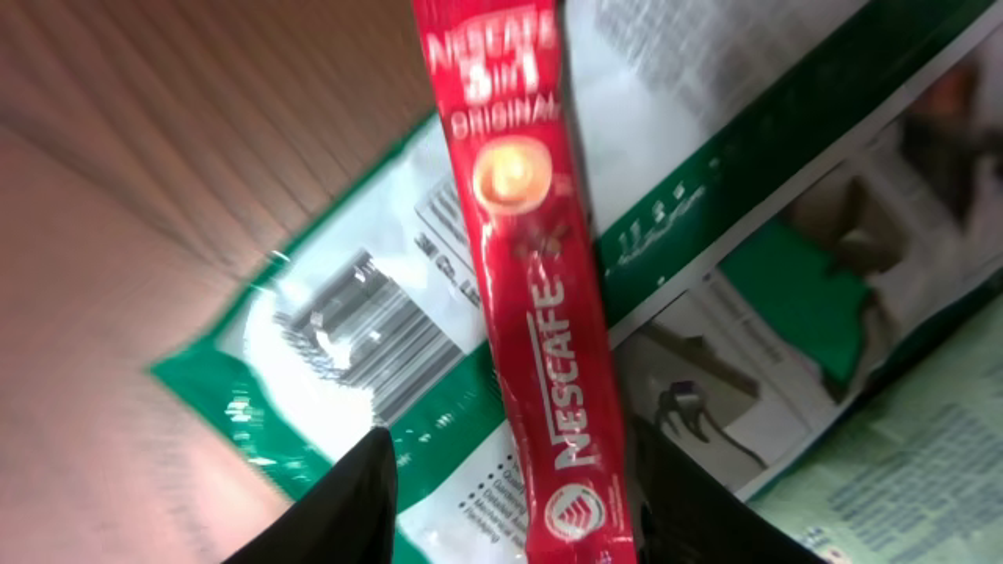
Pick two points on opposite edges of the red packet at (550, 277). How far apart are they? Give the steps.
Real span ~ 2.7 cm
Opposite edges: (480, 288), (595, 270)
Span in pixels = sqrt((595 - 480)**2 + (288 - 270)**2) = 116 px
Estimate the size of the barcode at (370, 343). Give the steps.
Real span ~ 3.5 cm
Opposite edges: (322, 292), (419, 394)
Span in pixels = sqrt((419 - 322)**2 + (394 - 292)**2) = 141 px
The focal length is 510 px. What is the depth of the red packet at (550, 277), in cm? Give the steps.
Depth = focal length * real span / span in pixels = 510 * 2.7 / 116 = 11.9 cm
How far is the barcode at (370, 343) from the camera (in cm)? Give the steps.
Depth = focal length * real span / span in pixels = 510 * 3.5 / 141 = 12.7 cm
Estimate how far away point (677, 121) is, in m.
0.12
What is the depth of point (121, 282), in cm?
13.9
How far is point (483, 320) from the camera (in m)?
0.13
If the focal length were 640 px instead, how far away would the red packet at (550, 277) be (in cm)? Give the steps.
Depth = focal length * real span / span in pixels = 640 * 2.7 / 116 = 14.9 cm
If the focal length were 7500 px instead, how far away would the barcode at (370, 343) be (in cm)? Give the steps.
Depth = focal length * real span / span in pixels = 7500 * 3.5 / 141 = 186.2 cm
